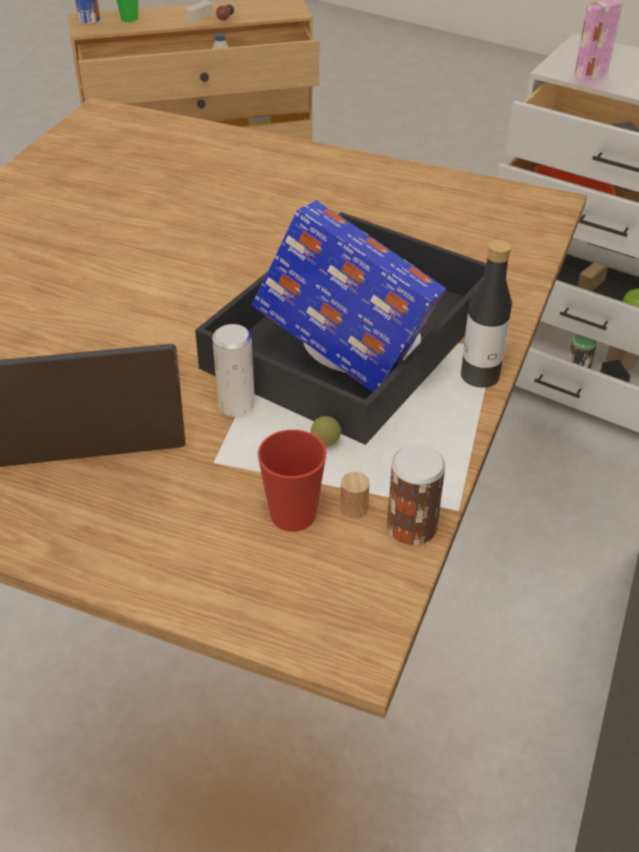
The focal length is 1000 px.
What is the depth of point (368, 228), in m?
1.702
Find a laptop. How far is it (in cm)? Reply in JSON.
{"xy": [90, 404], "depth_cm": 130.1}
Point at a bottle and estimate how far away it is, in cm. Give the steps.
Location: (487, 321)
Edges: (468, 310), (509, 316)
Size in the image = sqrt((509 - 468)**2 + (316 - 310)**2) = 41 px
Physical size ~ 5.9 cm
Depth = focal length * physical size / size in the image = 1000 * 5.9 / 41 = 143.9 cm
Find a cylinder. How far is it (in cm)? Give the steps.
Location: (354, 494)
Edges: (355, 472), (355, 517)
Size in the image = 517 - 472 = 45 px
Physical size ~ 6.0 cm
Depth = focal length * physical size / size in the image = 1000 * 6.0 / 45 = 133.3 cm
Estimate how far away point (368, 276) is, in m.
1.375
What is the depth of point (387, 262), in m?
1.379
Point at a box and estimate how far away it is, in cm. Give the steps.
Location: (346, 294)
Edges: (278, 250), (413, 342)
Size in the image = sqrt((413 - 278)**2 + (342 - 250)**2) = 163 px
Physical size ~ 23.2 cm
Depth = focal length * physical size / size in the image = 1000 * 23.2 / 163 = 142.3 cm
